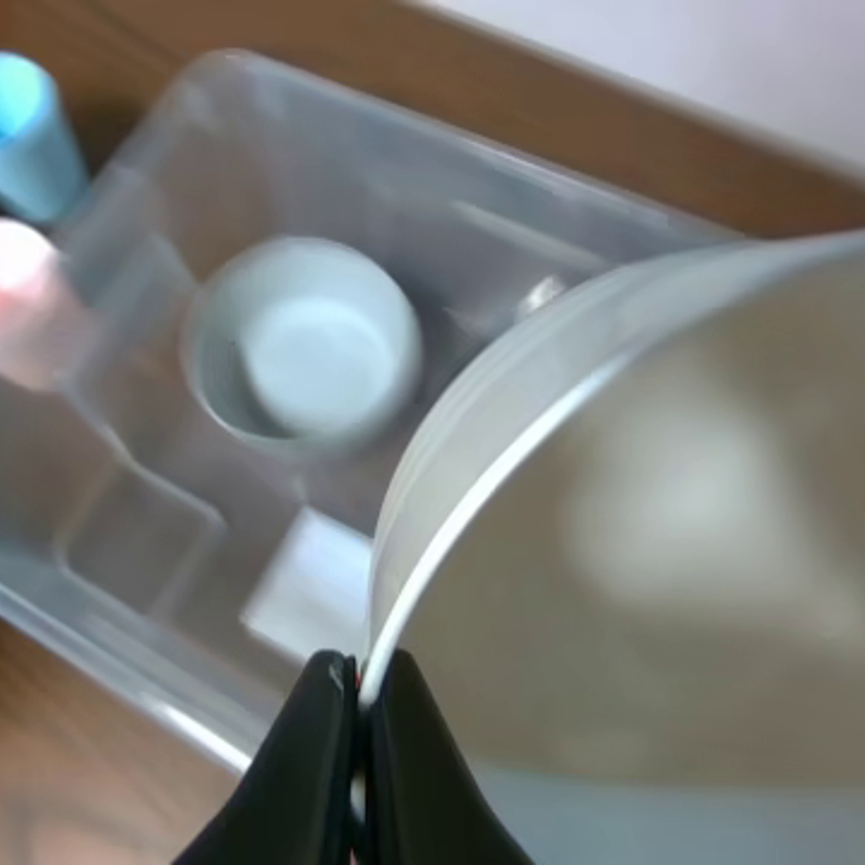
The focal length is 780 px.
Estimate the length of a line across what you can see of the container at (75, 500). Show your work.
Real span: about 27.4 cm
Edges: (46, 644), (471, 138)
Apparent span = sqrt((471 - 46)^2 + (644 - 138)^2) = 661 px
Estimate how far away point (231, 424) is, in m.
0.41
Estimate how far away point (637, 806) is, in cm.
12.1
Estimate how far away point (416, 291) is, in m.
0.45
